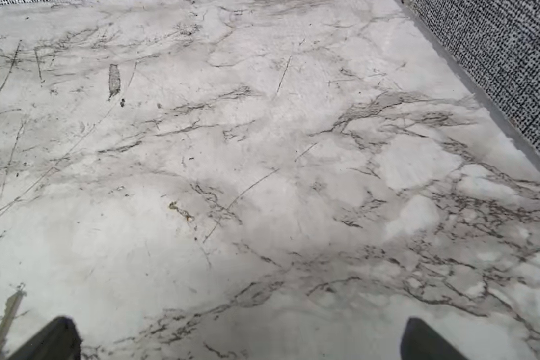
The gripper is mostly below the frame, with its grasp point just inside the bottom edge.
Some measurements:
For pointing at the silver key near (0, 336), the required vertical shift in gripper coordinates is down.
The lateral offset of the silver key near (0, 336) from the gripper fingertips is 4.5 inches left.
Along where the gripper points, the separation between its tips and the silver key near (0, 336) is 1.7 inches.
